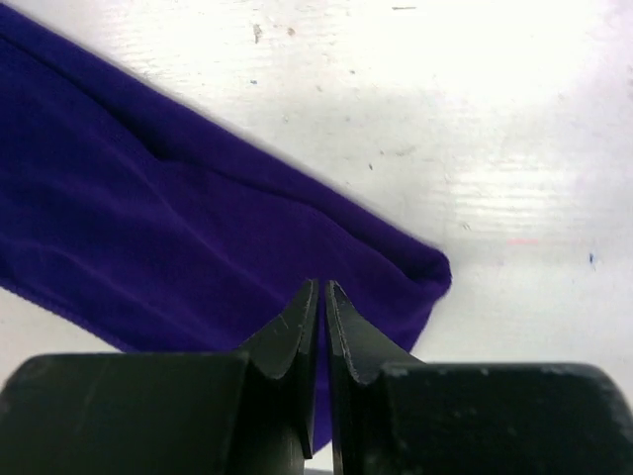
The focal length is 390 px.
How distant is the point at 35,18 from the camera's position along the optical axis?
0.595 ft

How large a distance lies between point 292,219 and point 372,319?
4.02 inches

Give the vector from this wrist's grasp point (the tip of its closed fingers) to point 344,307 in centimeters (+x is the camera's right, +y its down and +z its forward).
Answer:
(0.7, 0.1, -3.4)

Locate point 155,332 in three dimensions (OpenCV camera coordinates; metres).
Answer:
(-0.105, 0.055, 0.240)

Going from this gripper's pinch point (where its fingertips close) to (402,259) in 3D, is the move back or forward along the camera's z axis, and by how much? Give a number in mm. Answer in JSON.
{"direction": "forward", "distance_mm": 46}

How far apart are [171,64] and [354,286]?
0.138m

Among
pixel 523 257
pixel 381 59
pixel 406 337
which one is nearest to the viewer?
pixel 381 59

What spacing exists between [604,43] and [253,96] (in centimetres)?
14.5

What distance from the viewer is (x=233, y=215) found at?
0.200 meters

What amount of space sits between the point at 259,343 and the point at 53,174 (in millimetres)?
194

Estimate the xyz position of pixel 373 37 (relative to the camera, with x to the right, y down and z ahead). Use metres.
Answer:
(0.021, -0.087, 0.162)

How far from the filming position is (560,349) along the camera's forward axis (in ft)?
0.663

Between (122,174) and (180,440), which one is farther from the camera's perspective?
(122,174)

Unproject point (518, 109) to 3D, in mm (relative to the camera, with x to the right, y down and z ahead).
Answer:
(82, -57, 163)

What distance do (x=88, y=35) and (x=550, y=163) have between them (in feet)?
0.720

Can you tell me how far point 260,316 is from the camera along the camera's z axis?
22.2cm

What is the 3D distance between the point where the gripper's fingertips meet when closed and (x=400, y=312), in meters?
0.068

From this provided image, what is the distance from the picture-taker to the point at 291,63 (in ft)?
0.561

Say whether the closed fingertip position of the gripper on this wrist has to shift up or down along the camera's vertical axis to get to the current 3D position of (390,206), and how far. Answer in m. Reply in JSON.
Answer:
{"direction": "up", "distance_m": 0.036}

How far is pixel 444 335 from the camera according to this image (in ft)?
0.688

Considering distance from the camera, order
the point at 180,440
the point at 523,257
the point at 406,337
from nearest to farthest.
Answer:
the point at 180,440 → the point at 523,257 → the point at 406,337

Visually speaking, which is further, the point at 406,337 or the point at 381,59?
the point at 406,337

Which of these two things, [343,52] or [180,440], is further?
[343,52]

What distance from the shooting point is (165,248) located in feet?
0.712

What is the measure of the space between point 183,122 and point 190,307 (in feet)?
0.340

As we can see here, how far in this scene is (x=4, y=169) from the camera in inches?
8.40

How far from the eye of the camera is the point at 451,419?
3.3cm
